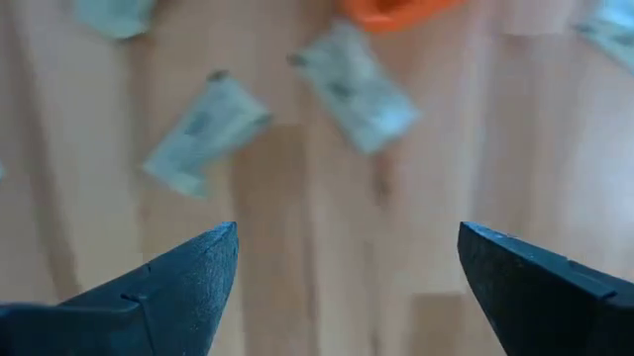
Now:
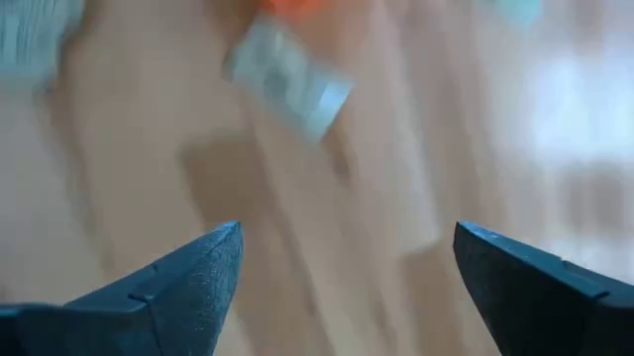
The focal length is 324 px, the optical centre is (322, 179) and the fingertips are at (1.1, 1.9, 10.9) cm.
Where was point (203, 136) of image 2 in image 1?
[257, 121]
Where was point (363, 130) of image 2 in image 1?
[415, 159]
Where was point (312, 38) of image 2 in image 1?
[390, 56]
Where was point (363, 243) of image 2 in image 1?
[379, 270]
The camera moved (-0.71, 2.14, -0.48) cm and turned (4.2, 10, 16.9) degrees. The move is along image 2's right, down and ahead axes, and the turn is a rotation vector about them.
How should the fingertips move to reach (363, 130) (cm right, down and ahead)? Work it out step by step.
Same point in image 1: (415, 159)
Lens distortion: small
Without the rotation = (415, 159) rotated by (-4.2, -10, -16.9) degrees = (351, 166)
Disparity in y = 166 - 130 = 36 px
Pixels from centre = 166 - 179 = -13 px
Depth = (focal length * move down - pixels from centre * move ahead) / disparity = (324 * 2.14 - (-13) * (-0.48)) / 36 = (693.36 - 6.24) / 36 = 687.12 / 36 = 19.1 cm
Right of the camera = (x - centre x) * depth / focal length = (363 - 322) * 19.1 / 324 = 2.4 cm
Down from the camera = (y - centre y) * depth / focal length = (130 - 179) * 19.1 / 324 = -2.9 cm
From the fingertips = (right, down, depth) - fingertips = (2.4, -2.9, 19.1) - (1.1, 1.9, 10.9) = (1.3, -4.8, 8.2) cm
Between the fingers? no
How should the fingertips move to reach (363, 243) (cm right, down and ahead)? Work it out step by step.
Same point in image 1: (379, 270)
Lens distortion: small
Without the rotation = (379, 270) rotated by (-4.2, -10, -16.9) degrees = (351, 281)
Disparity in y = 281 - 243 = 38 px
Pixels from centre = 281 - 179 = 102 px
Depth = (focal length * move down - pixels from centre * move ahead) / disparity = (324 * 2.14 - 102 * (-0.48)) / 38 = (693.36 - (-48.96)) / 38 = 742.32 / 38 = 19.5 cm
Right of the camera = (x - centre x) * depth / focal length = (363 - 322) * 19.5 / 324 = 2.5 cm
Down from the camera = (y - centre y) * depth / focal length = (243 - 179) * 19.5 / 324 = 3.9 cm
From the fingertips = (right, down, depth) - fingertips = (2.5, 3.9, 19.5) - (1.1, 1.9, 10.9) = (1.4, 2.0, 8.6) cm
Between the fingers? no
